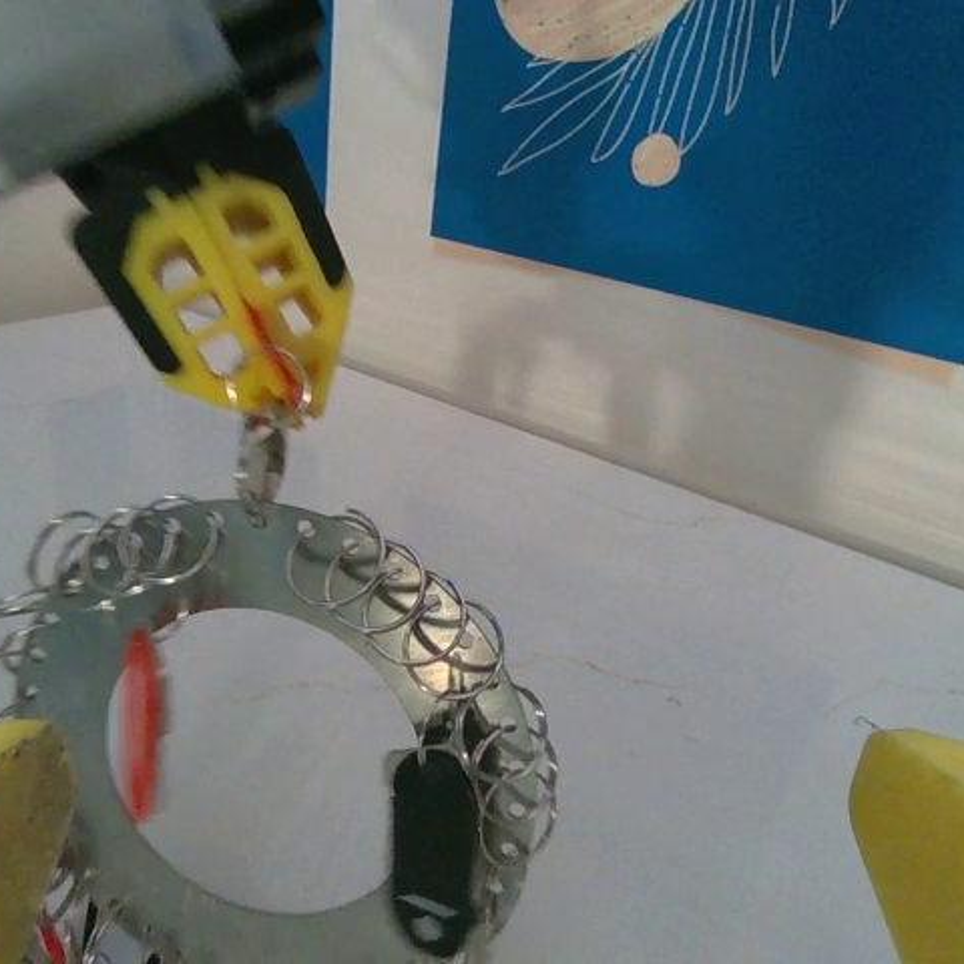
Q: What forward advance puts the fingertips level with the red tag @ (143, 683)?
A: 7.2 cm.
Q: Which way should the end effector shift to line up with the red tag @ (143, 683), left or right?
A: Left.
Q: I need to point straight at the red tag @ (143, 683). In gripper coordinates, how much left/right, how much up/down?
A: 7.3 cm to the left / 5.1 cm down.
